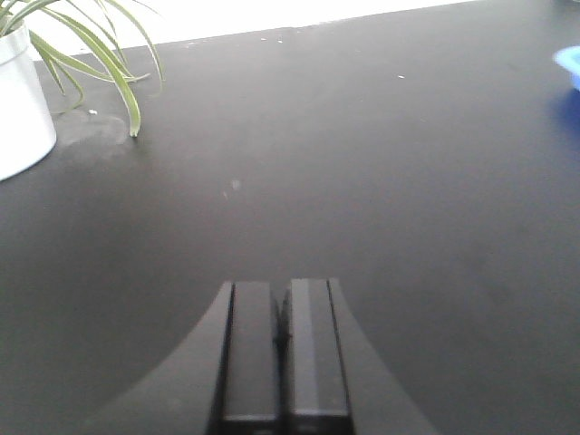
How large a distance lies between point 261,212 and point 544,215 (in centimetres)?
20.6

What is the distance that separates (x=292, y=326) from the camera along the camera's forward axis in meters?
0.10

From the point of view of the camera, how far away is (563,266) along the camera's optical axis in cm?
27.4

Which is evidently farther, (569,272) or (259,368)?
(569,272)

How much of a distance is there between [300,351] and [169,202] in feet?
1.06

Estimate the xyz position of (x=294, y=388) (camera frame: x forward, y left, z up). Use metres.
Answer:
(0.081, -0.002, -0.034)

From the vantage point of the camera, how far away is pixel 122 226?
14.72 inches

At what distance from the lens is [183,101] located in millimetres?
574

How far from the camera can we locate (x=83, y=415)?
0.784ft

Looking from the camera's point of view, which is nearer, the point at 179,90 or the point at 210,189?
the point at 210,189

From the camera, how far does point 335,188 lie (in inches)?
14.80

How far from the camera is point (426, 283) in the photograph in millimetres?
280

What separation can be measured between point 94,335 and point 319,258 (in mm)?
154

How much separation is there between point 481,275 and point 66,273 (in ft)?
0.96

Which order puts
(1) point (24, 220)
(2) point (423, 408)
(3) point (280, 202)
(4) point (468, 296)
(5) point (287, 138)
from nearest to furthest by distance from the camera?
(2) point (423, 408) → (4) point (468, 296) → (3) point (280, 202) → (1) point (24, 220) → (5) point (287, 138)

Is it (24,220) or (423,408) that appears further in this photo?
(24,220)

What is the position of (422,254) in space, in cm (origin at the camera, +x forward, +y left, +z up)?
(30.0, -9.5, -3.7)

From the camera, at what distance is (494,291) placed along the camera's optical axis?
267 millimetres

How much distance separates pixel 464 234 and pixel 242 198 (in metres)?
0.18

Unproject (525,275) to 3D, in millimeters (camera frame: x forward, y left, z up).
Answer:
(273, -149, -47)

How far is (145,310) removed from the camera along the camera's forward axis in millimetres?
294

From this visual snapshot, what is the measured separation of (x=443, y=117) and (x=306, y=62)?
25.0 cm

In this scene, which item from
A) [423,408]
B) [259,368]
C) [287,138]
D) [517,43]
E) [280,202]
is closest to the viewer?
[259,368]
